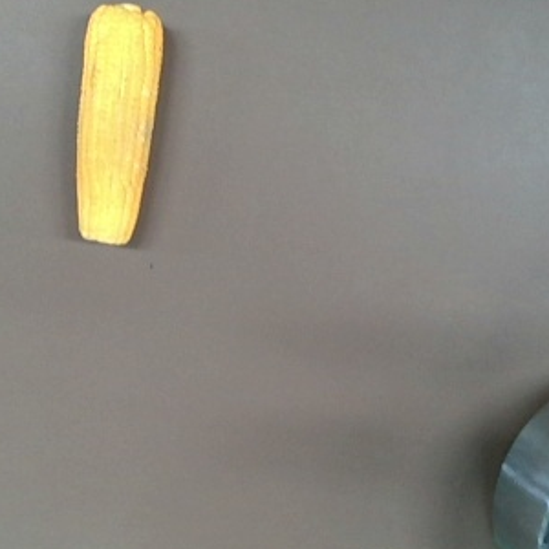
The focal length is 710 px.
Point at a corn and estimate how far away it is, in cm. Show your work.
Position in the image: (123, 33)
Endpoints: (106, 242), (127, 5)
Size in pixels = sqrt((127 - 106)**2 + (242 - 5)**2) = 238 px
Physical size ~ 15.2 cm
Depth = focal length * physical size / size in pixels = 710 * 15.2 / 238 = 45.3 cm
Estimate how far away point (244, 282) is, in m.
0.531
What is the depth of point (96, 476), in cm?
56.4
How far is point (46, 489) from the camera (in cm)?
56.5
